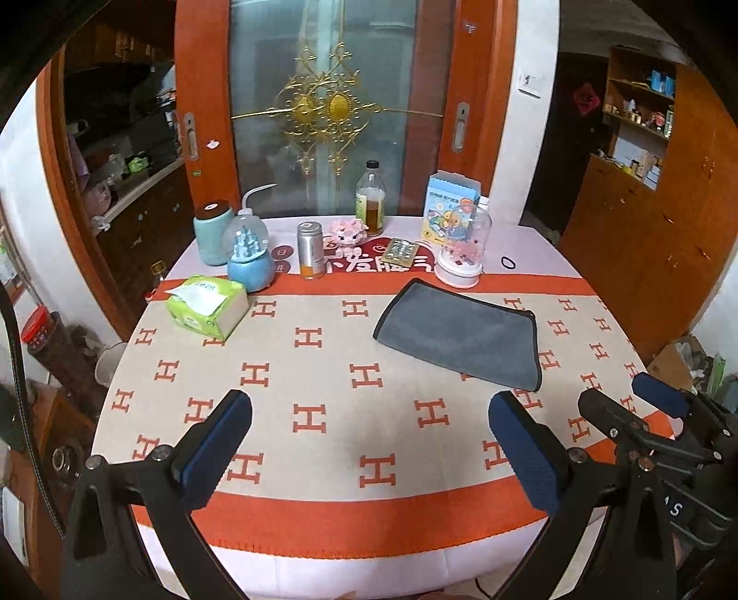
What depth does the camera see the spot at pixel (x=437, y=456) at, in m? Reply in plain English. The spot at pixel (x=437, y=456) has a depth from the camera of 0.334 meters.
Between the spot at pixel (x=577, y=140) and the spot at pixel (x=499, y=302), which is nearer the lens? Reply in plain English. Measured from the camera, the closer of the spot at pixel (x=499, y=302) and the spot at pixel (x=577, y=140) is the spot at pixel (x=499, y=302).
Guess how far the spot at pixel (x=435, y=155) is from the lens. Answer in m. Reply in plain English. In this image, the depth of the spot at pixel (x=435, y=155) is roughly 0.745 meters.
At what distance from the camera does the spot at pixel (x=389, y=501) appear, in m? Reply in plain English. The spot at pixel (x=389, y=501) is at a depth of 0.289 meters.
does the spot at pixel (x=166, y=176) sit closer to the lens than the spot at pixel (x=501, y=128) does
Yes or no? No
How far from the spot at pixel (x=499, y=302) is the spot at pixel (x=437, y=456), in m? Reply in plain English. Going straight from the spot at pixel (x=437, y=456) to the spot at pixel (x=499, y=302) covers 0.365 meters.
